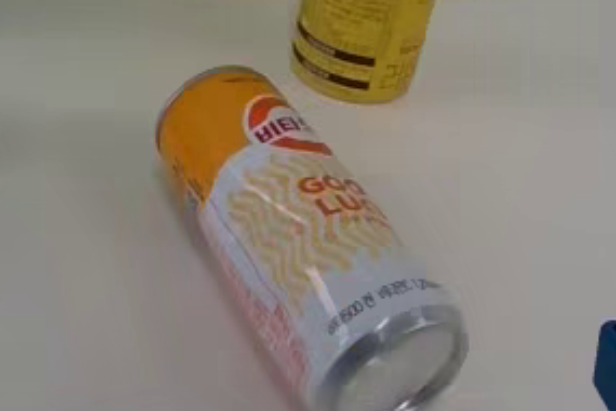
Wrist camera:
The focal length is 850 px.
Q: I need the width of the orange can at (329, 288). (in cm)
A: about 5.3 cm
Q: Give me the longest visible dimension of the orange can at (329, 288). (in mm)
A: about 139 mm
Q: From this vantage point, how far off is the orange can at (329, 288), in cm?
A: about 23.9 cm
